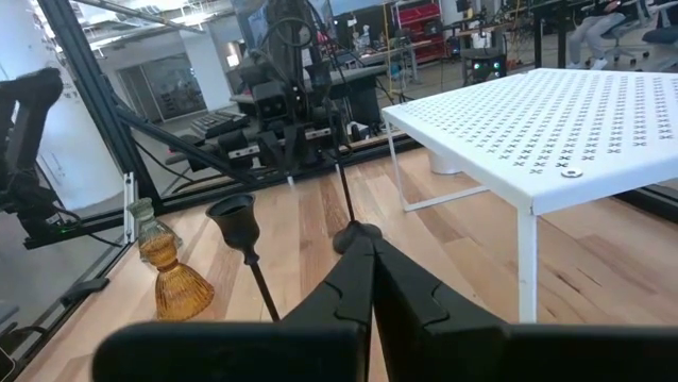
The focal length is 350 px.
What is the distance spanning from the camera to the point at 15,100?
704mm

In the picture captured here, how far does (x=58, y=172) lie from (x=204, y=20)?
2065mm

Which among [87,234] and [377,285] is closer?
[377,285]

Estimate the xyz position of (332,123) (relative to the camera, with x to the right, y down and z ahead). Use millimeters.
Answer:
(-10, -99, 515)

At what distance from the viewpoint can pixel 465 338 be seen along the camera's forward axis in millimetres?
44

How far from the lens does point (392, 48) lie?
4.094 metres

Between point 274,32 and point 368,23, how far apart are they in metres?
3.922

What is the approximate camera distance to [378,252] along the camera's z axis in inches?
3.66

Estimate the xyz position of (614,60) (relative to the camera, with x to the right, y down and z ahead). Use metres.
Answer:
(2.786, -1.320, 3.461)

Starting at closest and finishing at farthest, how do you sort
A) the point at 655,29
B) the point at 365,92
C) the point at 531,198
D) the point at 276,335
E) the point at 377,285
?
the point at 276,335 → the point at 377,285 → the point at 531,198 → the point at 365,92 → the point at 655,29

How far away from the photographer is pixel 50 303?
48.3cm

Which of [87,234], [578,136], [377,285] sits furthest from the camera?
[87,234]

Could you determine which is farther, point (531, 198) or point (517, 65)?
point (517, 65)

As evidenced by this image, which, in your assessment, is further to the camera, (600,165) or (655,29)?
(655,29)

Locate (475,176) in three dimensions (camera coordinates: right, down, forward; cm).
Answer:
(9.1, -1.0, 22.9)

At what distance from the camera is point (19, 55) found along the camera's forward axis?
123.87 inches

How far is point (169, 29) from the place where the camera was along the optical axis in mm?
3483

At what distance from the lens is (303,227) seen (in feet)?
1.763

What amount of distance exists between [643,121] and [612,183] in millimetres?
85

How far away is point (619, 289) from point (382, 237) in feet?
0.798

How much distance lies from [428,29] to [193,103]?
109.88 inches

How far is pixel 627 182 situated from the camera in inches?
6.89

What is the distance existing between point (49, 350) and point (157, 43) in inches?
152.32
